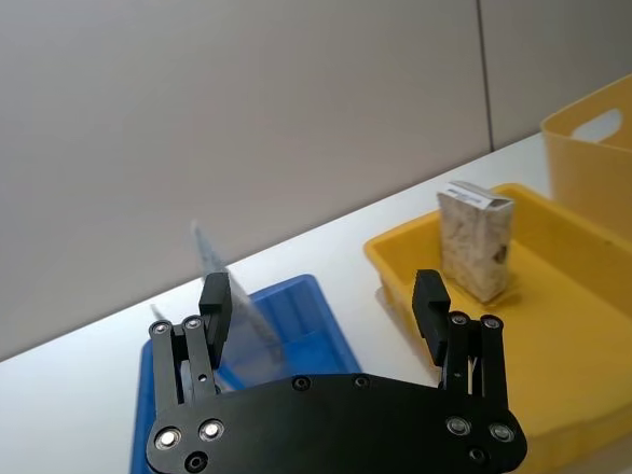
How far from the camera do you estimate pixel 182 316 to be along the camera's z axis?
0.52m

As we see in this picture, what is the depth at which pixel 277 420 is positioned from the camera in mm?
110

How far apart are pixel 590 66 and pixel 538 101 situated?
9.2 cm

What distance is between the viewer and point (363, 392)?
0.12m

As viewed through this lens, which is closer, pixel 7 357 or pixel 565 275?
pixel 565 275

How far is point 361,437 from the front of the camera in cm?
10.6

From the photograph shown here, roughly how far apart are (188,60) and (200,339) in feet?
1.24

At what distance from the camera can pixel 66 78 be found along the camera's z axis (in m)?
0.41

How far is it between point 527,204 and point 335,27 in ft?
0.92

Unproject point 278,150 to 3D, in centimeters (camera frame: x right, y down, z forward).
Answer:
(-4.5, -10.6, 51.5)

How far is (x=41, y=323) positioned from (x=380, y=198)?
47.2 cm

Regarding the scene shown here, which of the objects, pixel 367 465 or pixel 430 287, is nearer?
pixel 367 465

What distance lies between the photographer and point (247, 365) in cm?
33.7

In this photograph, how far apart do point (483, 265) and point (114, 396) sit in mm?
399

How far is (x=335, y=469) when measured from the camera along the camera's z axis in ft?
0.32

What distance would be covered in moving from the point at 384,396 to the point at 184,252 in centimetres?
46.0

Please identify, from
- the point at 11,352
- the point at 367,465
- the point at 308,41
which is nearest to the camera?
the point at 367,465

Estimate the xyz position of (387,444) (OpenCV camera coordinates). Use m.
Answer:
(0.018, 0.051, 0.104)

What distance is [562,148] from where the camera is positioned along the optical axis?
0.39 metres

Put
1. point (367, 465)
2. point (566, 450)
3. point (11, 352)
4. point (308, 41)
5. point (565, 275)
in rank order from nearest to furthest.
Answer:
point (367, 465) → point (566, 450) → point (565, 275) → point (308, 41) → point (11, 352)

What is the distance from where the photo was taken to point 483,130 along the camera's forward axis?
1.975ft

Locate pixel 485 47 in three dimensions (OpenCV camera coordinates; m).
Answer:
(0.218, -0.243, 0.545)

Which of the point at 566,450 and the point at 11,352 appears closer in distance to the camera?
the point at 566,450
